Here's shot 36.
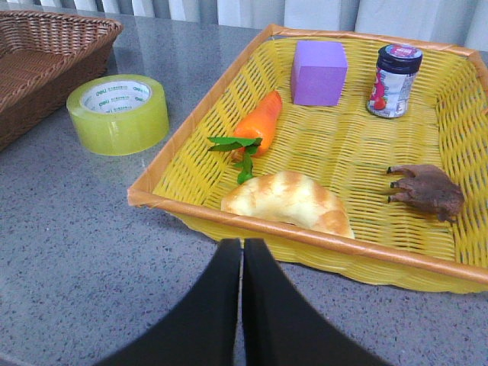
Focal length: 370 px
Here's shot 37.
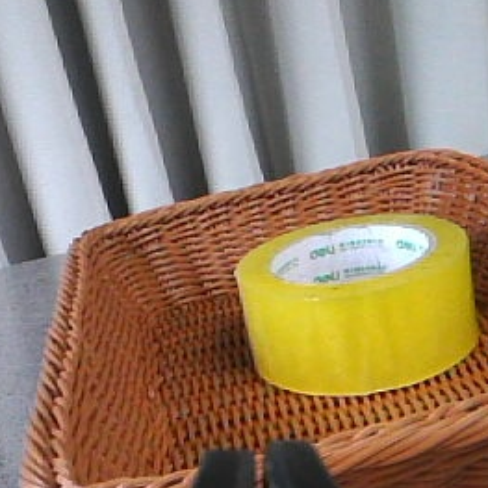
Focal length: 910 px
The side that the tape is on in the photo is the right.
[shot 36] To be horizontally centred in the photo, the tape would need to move right.
